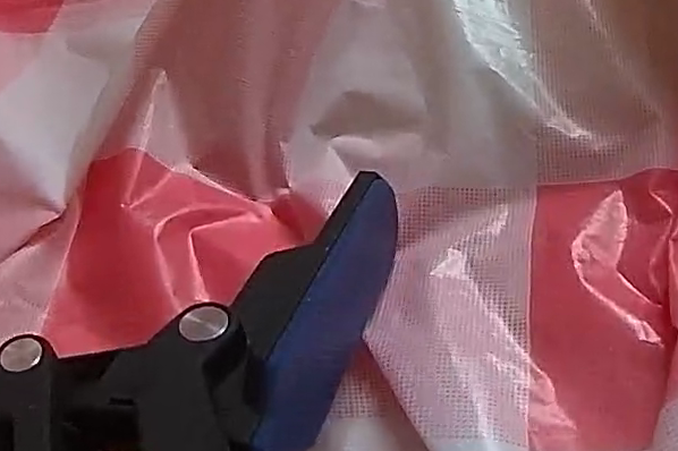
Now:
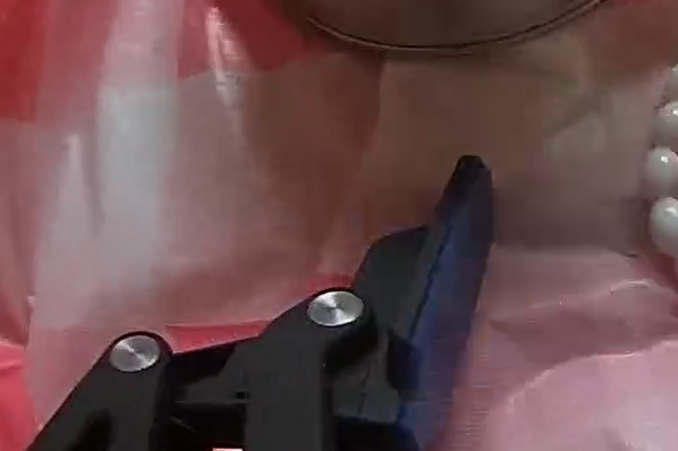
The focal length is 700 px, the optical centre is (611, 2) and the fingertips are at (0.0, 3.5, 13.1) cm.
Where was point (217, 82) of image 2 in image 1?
out of view
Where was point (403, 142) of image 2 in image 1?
out of view
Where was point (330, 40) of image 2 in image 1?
out of view
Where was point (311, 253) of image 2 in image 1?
out of view
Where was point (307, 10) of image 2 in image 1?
out of view
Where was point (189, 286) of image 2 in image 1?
[547, 143]
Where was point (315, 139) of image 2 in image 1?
out of view
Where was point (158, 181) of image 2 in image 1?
[511, 46]
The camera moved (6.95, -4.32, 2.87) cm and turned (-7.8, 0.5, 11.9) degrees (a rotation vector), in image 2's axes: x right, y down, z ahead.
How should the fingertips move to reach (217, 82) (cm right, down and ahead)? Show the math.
Same point in image 1: out of view, so can't triangulate
Estimated depth ≈ 13.1 cm
Right of the camera ≈ -8.4 cm
Down from the camera ≈ 1.7 cm
From the fingertips = (right, down, depth) − fingertips = (-8.4, 1.7, 13.1) − (0.0, 3.5, 13.1) = (-8.4, -1.8, 0.0) cm
Between the fingers? no
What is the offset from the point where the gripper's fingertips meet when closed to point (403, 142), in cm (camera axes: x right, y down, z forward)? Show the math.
Same point in image 1: out of view, so can't triangulate
Estimated depth ≈ 12.5 cm
Right of the camera ≈ -3.9 cm
Down from the camera ≈ 2.6 cm
From the fingertips = (right, down, depth) − fingertips = (-3.9, 2.6, 12.5) − (0.0, 3.5, 13.1) = (-3.9, -0.9, -0.6) cm
Between the fingers? maybe
